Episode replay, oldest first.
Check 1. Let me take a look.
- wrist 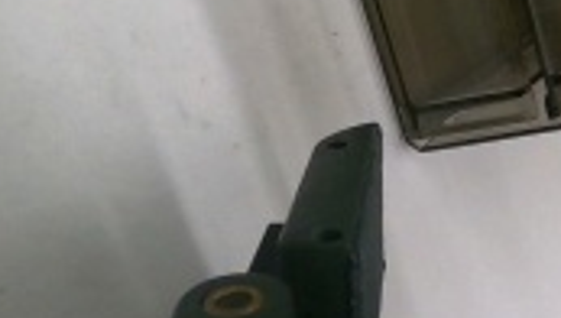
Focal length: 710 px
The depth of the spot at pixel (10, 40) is 3.9 inches.
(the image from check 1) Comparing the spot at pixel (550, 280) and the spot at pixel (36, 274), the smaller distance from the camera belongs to the spot at pixel (36, 274).
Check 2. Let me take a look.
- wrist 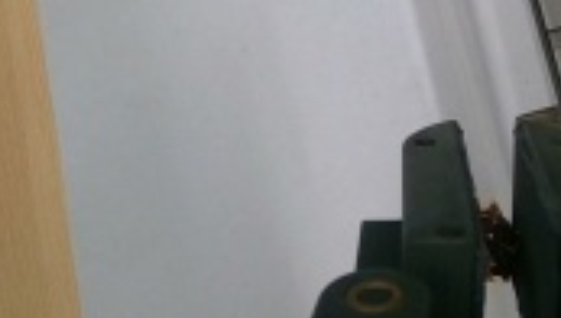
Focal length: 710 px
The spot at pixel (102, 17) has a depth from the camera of 9.7 inches.
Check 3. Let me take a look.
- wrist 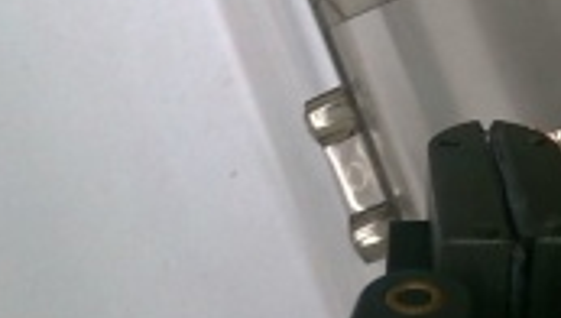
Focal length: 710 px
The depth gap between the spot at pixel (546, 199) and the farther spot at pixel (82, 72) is 4.9 inches.
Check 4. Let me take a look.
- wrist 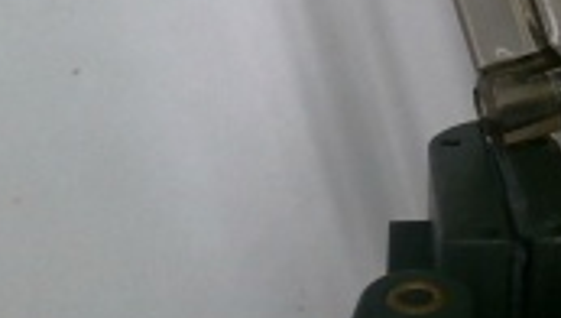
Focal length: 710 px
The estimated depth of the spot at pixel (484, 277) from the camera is 3.0 inches.
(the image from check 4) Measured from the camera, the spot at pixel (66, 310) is 5.8 inches away.
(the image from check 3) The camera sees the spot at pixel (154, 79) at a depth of 7.8 inches.
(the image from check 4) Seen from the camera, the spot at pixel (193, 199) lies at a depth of 5.7 inches.
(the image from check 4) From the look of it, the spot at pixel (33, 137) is 5.9 inches from the camera.
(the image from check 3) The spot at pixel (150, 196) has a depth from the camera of 7.7 inches.
